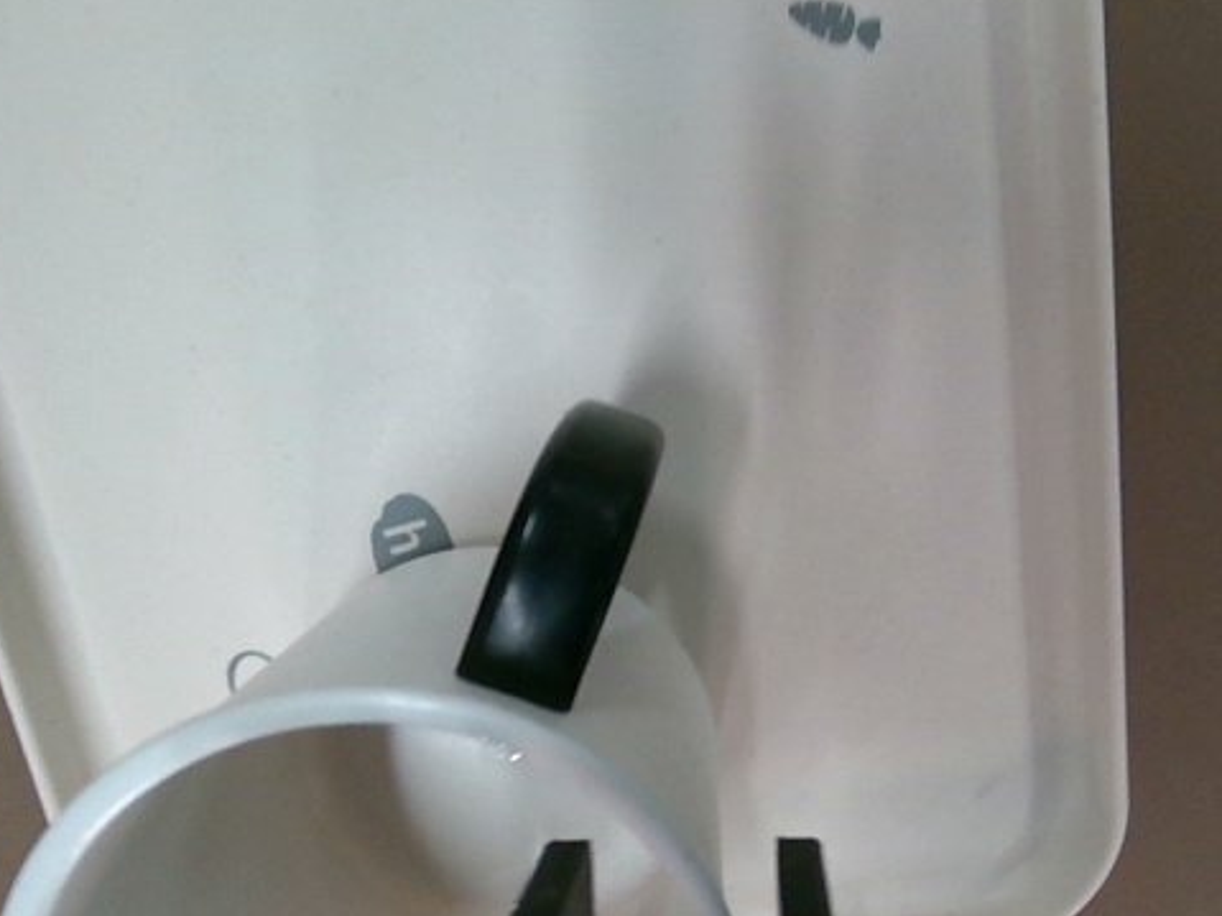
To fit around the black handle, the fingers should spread 16 mm.
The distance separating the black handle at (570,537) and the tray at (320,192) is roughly 101 mm.
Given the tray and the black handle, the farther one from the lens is the tray.
